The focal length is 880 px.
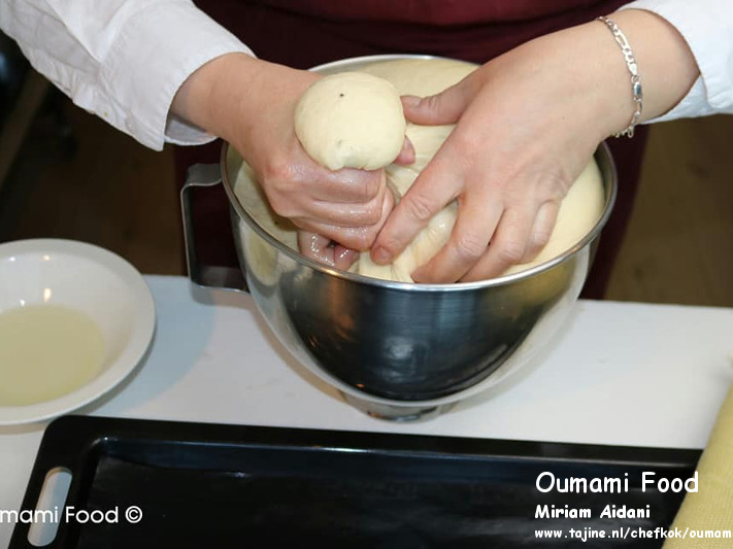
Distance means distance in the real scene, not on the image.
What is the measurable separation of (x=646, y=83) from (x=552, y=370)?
0.92 feet

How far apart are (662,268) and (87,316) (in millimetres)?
1535

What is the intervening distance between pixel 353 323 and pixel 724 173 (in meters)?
1.93

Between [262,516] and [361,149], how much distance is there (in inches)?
11.6

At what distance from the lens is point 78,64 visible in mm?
772

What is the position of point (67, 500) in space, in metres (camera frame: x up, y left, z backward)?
(-0.17, 0.23, -0.67)

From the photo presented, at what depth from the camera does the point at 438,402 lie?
2.28ft

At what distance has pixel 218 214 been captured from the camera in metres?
1.07

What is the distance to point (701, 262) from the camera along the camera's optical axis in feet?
6.70

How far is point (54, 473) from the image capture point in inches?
27.0

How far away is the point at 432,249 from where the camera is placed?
0.68 metres

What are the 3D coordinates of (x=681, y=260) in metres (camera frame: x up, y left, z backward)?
(0.03, -0.74, -2.05)

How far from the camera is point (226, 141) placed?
720mm

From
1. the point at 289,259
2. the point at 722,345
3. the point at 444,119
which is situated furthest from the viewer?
the point at 722,345

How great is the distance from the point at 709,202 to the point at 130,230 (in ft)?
4.64

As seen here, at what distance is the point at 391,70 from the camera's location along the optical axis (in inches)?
30.4

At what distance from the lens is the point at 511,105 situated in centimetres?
65

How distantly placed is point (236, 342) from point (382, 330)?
0.28 metres

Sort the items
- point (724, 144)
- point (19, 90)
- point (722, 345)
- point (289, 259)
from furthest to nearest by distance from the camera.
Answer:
point (724, 144), point (19, 90), point (722, 345), point (289, 259)

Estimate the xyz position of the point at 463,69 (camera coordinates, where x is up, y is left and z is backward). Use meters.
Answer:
(0.18, -0.09, -0.78)

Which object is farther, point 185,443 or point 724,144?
point 724,144

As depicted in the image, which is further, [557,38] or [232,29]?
[232,29]

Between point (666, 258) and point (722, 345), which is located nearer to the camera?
point (722, 345)
